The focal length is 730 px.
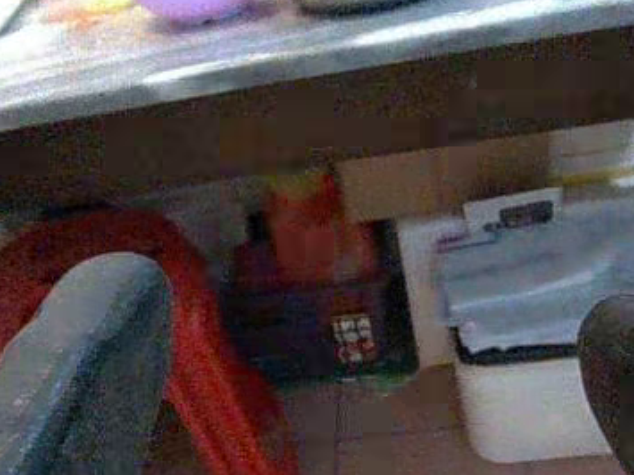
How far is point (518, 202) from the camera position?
39.28 inches

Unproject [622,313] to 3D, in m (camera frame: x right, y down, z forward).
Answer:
(0.041, 0.010, 0.096)

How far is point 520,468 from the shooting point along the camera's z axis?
3.311 feet

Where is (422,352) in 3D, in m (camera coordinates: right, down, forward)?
(0.172, 0.189, 1.182)

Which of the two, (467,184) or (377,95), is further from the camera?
(467,184)

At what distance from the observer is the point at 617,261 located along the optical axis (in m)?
0.921

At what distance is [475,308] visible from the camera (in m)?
0.908

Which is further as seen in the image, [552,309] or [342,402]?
[342,402]

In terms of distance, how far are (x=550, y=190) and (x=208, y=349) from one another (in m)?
0.514

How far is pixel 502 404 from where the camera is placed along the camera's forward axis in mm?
938

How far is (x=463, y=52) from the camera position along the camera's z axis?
17.57 inches

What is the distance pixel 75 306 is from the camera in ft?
0.271

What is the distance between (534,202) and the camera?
99.7cm

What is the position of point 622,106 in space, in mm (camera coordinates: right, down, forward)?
(200, -86, 471)

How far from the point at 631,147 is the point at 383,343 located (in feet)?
1.604

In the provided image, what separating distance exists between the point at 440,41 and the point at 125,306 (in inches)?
15.55

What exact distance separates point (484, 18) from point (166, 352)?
399mm

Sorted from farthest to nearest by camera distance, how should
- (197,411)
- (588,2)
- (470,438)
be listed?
(470,438) → (197,411) → (588,2)

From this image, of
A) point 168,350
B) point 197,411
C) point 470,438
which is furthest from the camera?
point 470,438

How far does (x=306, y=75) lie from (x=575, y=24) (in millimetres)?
166

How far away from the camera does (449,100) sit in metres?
0.469

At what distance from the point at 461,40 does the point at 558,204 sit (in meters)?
0.607

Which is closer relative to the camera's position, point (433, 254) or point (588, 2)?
point (588, 2)
